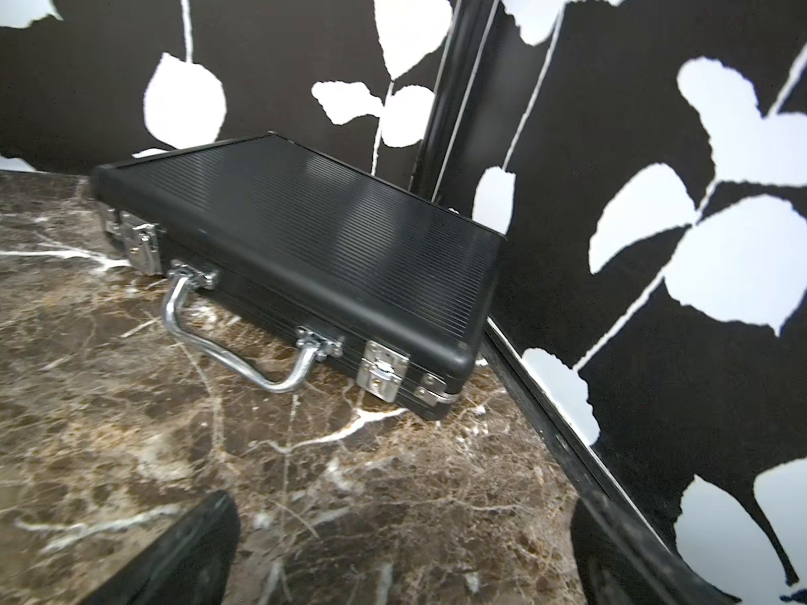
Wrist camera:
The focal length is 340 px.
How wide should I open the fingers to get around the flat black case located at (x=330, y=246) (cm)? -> Around 29.0 cm
